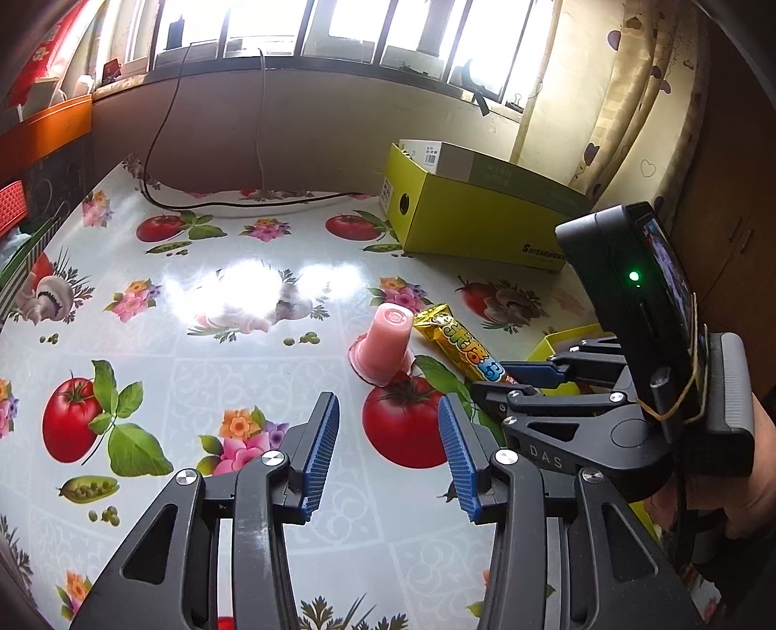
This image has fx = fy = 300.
Picture-wise, does getting the green box at pixel column 435, row 215 to the pink jelly cup require moving it down or up? Down.
With the gripper camera view in mind, would the pink jelly cup be narrower than 3.2cm? (Y/N) N.
What depth direction, closer to the camera or farther from it, takes the green box at pixel column 435, row 215 to the pink jelly cup? Closer.
